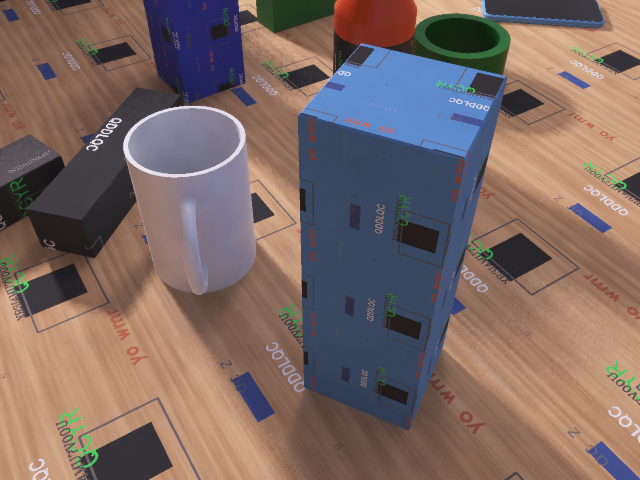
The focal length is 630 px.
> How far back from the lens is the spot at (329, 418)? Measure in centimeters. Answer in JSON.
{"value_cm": 39.4}
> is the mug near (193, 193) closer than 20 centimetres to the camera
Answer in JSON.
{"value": false}
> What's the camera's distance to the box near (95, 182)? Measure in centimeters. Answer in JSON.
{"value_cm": 49.2}
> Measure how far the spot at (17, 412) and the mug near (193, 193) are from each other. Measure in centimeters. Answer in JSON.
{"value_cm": 17.5}
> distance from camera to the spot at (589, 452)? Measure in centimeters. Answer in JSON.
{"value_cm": 37.9}
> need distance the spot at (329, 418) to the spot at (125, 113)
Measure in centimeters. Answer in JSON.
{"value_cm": 32.9}
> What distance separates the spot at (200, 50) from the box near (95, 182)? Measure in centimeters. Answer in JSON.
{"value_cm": 19.5}
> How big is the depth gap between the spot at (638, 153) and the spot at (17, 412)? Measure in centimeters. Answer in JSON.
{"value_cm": 19.2}
